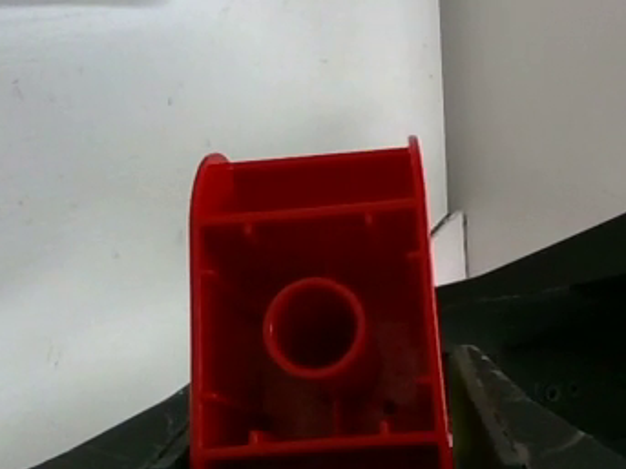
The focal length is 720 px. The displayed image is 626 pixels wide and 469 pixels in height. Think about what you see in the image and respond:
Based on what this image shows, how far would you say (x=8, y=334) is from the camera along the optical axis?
25.0 cm

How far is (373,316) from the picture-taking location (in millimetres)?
108

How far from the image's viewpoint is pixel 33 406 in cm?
26.0

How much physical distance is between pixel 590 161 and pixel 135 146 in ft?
1.778

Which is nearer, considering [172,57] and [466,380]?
[466,380]

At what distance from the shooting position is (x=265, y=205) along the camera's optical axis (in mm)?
114

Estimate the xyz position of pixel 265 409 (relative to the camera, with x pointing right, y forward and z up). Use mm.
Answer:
(-7, 107, -26)

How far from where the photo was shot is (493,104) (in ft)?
2.424

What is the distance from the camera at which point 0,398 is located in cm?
24.8

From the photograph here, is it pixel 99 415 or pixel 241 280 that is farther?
pixel 99 415

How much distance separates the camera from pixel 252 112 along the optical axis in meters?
0.389

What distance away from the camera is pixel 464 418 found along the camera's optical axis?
4.60 inches

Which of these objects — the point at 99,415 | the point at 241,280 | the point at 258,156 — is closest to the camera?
the point at 241,280

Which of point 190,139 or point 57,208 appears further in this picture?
point 190,139

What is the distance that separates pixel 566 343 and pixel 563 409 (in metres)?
0.019

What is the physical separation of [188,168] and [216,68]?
5.4 cm

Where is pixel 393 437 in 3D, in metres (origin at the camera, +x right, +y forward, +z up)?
(0.010, 0.091, -0.026)

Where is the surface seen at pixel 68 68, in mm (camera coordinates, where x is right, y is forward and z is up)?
(-87, 272, 59)

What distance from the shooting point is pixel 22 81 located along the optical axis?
254 mm

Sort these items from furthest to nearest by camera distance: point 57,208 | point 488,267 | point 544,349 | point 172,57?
1. point 488,267
2. point 172,57
3. point 57,208
4. point 544,349

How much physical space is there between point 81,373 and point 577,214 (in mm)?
588

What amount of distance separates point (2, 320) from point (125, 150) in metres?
0.085
